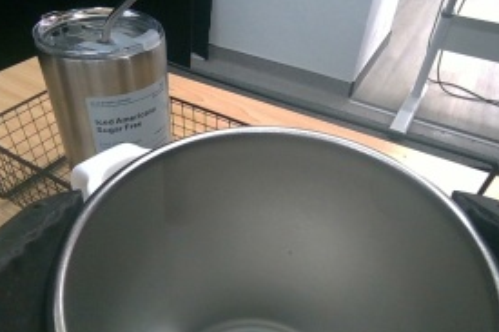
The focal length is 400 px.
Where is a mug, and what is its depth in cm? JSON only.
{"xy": [253, 204], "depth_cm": 10.4}
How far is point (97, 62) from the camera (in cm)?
24.6
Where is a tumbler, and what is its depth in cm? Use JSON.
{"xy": [104, 77], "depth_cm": 25.1}
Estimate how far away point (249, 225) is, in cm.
10.7
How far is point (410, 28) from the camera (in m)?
2.582
